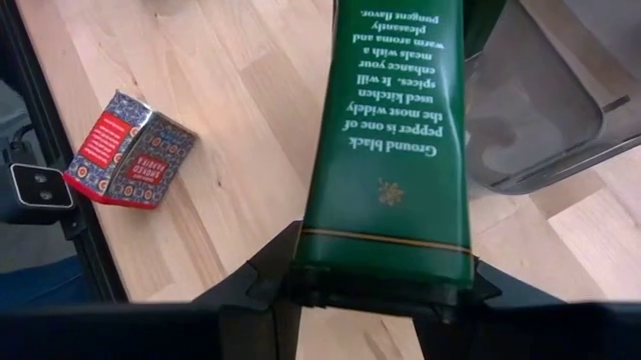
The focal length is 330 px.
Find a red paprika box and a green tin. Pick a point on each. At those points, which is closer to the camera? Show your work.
Red paprika box: at (121, 171), depth ~ 24.1 cm
Green tin: at (386, 228), depth ~ 6.2 cm
Comparison: 6.2 < 24.1
Closer: green tin
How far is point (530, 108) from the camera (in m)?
0.249
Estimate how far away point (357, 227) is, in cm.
6.3
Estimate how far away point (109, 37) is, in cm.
34.3
